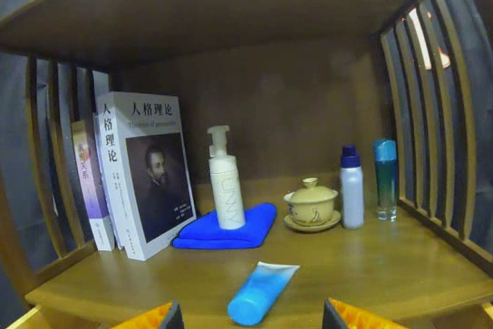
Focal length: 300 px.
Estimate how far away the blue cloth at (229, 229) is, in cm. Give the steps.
Physical size ≈ 15.2 cm
Opposite edges: (175, 238), (271, 223)
Apparent size = √((271 - 175)² + (238 - 223)²) = 97 px
Depth = focal length × physical size / apparent size = 300 × 15.2 / 97 = 47.0 cm
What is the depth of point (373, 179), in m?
0.521
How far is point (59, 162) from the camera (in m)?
0.386
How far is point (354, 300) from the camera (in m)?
0.242
